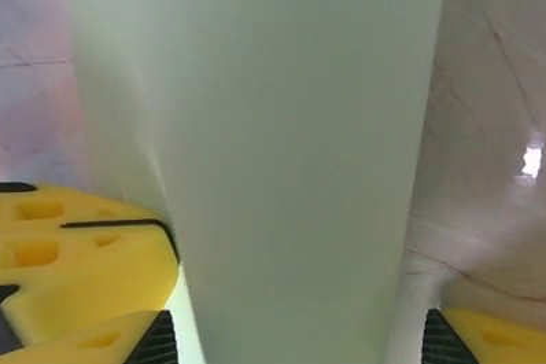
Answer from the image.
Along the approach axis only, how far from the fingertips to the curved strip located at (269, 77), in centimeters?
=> about 1.2 centimeters
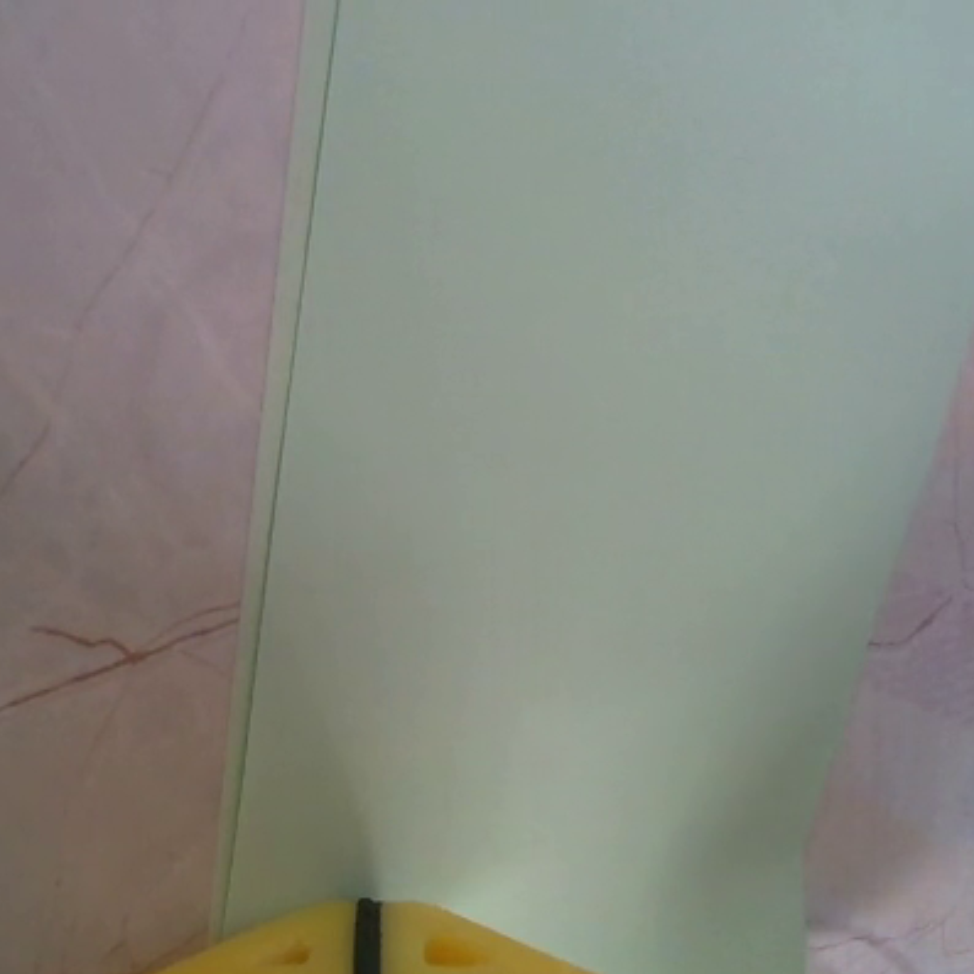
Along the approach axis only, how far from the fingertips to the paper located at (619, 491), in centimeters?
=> about 2.1 centimeters
